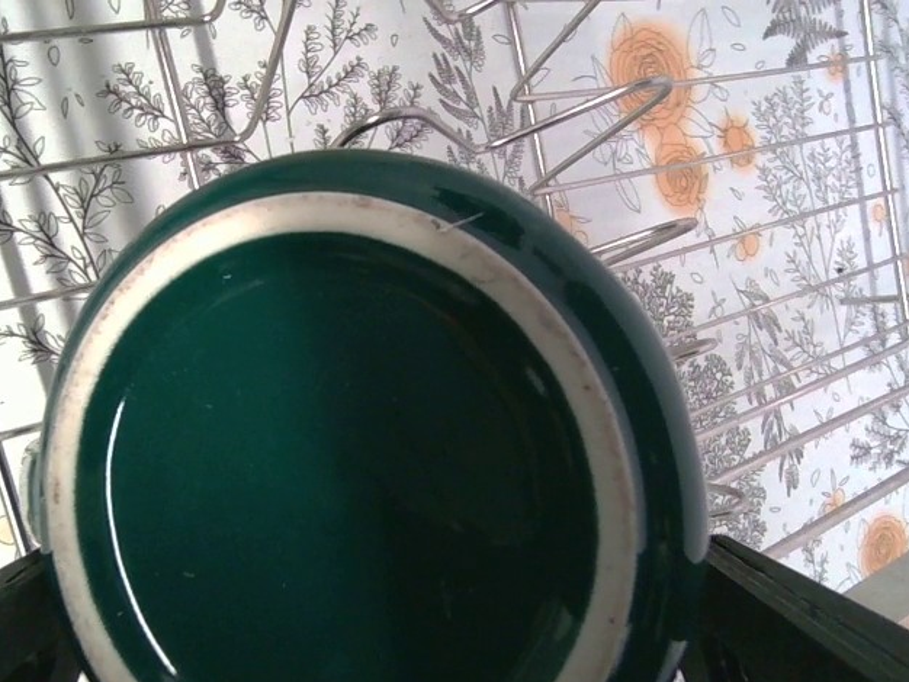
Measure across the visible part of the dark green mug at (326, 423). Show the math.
Actual size ≈ 7.9 cm
Edge pixels: (45, 423), (689, 423)
Apparent size = 689 − 45 = 644 px
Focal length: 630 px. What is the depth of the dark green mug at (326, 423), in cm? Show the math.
Distance from the camera = focal length × actual size / apparent size = 630 × 7.9 / 644 = 7.7 cm
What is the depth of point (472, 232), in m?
0.07
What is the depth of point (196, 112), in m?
0.18
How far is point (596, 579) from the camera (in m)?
0.07
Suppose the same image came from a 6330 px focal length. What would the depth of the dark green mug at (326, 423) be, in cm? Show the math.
Distance from the camera = focal length × actual size / apparent size = 6330 × 7.9 / 644 = 77.7 cm
